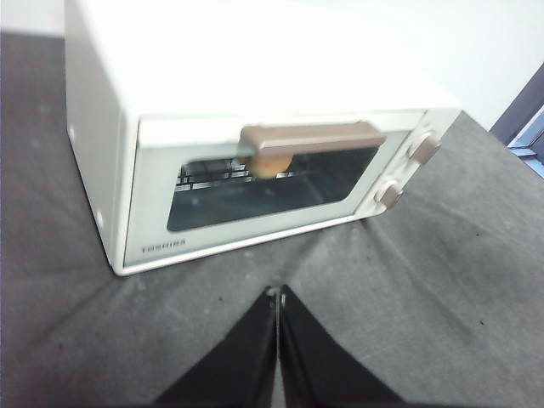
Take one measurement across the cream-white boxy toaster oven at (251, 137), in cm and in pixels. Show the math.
Physical size: about 41.1 cm
Opposite edges: (70, 137), (439, 137)
Apparent size = 439 - 70 = 369 px
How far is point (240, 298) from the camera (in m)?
0.405
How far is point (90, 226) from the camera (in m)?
0.407
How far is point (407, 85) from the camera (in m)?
0.417
